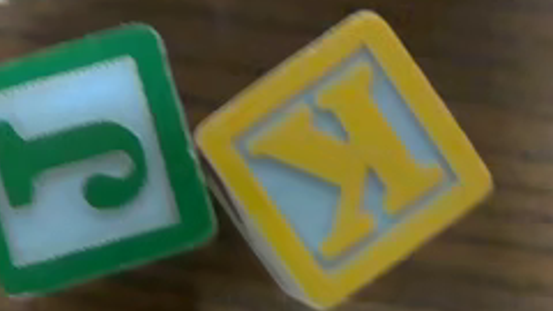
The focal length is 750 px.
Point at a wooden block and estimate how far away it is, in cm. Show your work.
Position in the image: (349, 169)
Edge pixels: (275, 69), (404, 256)
Apparent span = √((404 - 275)² + (256 - 69)²) = 227 px
Actual span ≈ 3.0 cm
Depth = focal length × actual span / apparent span = 750 × 3.0 / 227 = 9.9 cm
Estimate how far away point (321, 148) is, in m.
0.10
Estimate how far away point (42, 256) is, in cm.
9.9
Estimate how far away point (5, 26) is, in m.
0.13
